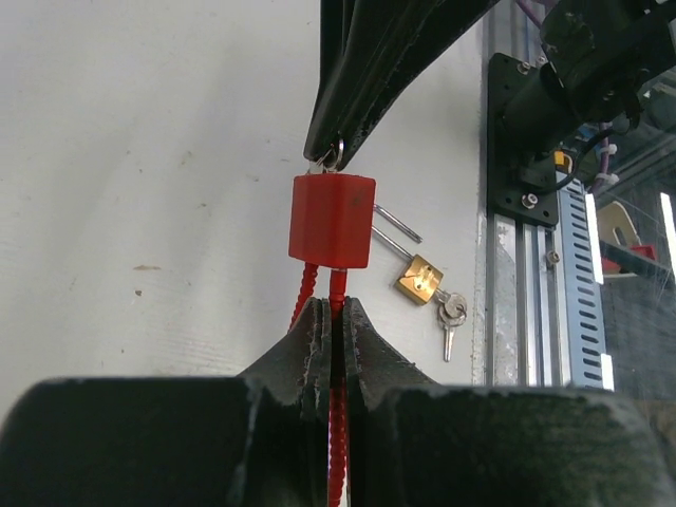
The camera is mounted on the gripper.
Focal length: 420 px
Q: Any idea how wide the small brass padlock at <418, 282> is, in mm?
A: 26 millimeters, roughly.
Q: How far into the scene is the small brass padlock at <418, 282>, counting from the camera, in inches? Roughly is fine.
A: 12 inches or so.
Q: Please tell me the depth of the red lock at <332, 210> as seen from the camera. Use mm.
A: 133 millimeters, roughly.
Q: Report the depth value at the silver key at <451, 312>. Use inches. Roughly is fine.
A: Estimated at 12 inches.
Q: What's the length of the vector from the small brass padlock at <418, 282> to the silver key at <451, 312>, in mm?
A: Approximately 33 millimeters.
